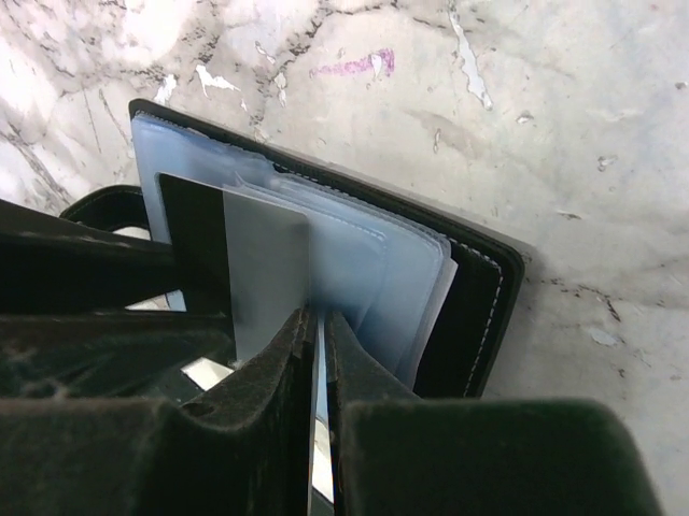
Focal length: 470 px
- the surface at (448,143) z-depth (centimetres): 10
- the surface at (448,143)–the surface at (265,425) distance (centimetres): 7
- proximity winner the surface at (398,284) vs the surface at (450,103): surface at (450,103)
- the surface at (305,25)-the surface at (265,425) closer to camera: surface at (265,425)
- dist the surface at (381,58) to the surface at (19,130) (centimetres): 28
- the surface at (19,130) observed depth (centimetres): 28
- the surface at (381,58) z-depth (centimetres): 11
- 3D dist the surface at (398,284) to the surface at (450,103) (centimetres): 5
